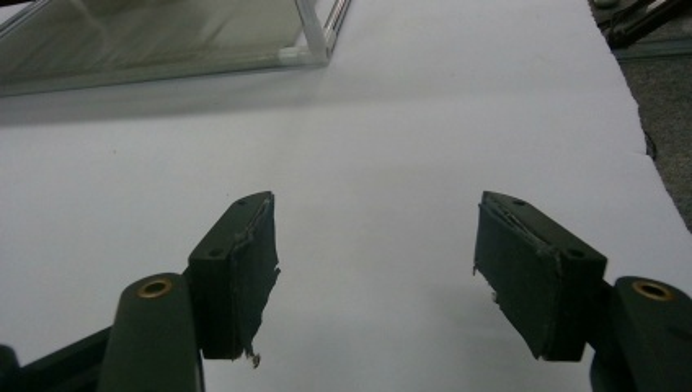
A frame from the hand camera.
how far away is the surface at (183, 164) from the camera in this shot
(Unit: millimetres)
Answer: Approximately 209 mm
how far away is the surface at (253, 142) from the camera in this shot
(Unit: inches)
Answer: Approximately 8.1 in
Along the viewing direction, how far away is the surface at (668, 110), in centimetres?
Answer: Approximately 95.0 cm
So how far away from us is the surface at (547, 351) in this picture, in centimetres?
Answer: Approximately 7.1 cm
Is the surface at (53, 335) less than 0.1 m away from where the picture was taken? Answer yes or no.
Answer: No
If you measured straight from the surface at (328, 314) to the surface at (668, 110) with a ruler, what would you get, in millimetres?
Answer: Approximately 1227 mm
